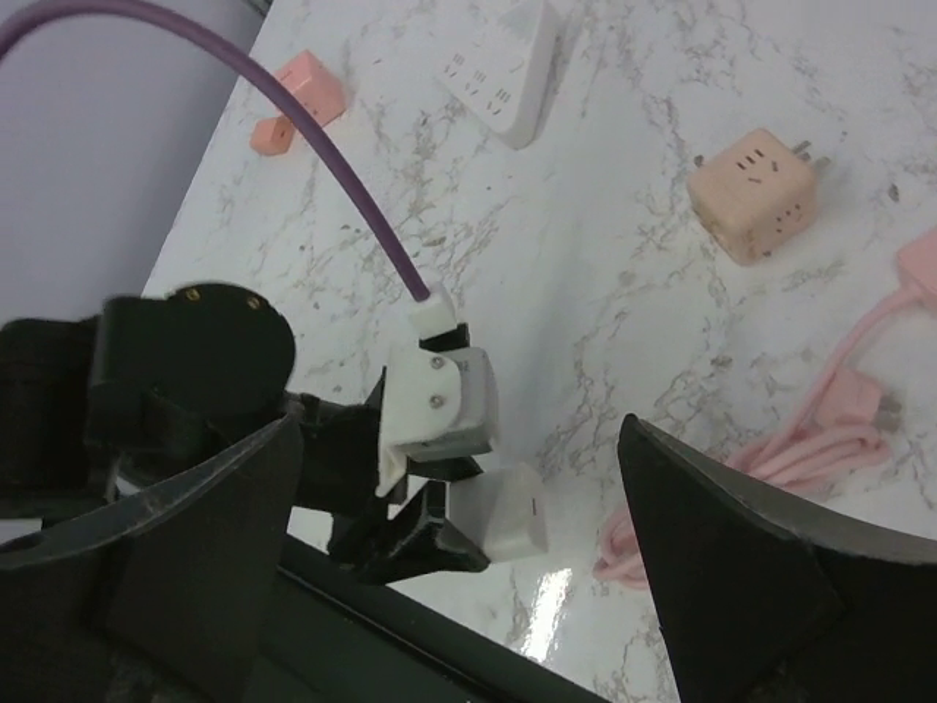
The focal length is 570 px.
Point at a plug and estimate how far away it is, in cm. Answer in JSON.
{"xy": [753, 196], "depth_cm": 35.0}
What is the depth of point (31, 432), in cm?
22.5
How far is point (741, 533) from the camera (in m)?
0.084
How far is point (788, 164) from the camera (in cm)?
34.5
